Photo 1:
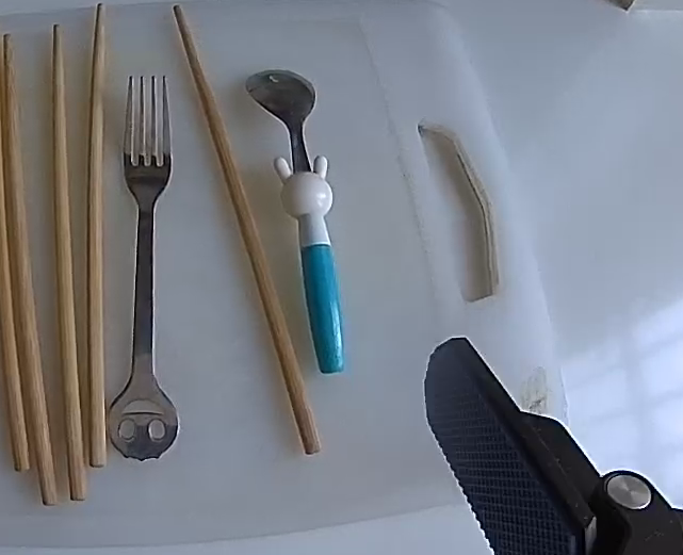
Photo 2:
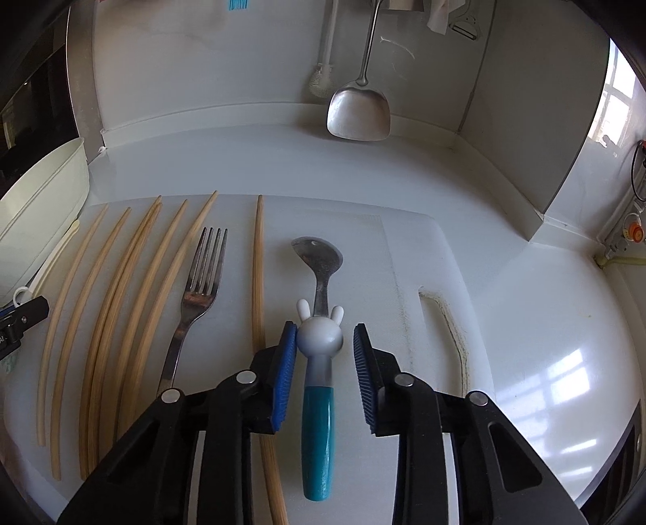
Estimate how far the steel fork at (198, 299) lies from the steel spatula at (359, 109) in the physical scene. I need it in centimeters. 32.7
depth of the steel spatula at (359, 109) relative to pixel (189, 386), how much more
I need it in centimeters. 19.3
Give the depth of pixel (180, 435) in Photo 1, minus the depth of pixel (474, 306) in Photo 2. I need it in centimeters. 8.8
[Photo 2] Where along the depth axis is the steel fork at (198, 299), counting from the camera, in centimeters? 13.4
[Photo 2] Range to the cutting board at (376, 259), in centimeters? 17.6
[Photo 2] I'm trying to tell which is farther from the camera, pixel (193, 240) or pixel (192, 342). pixel (193, 240)
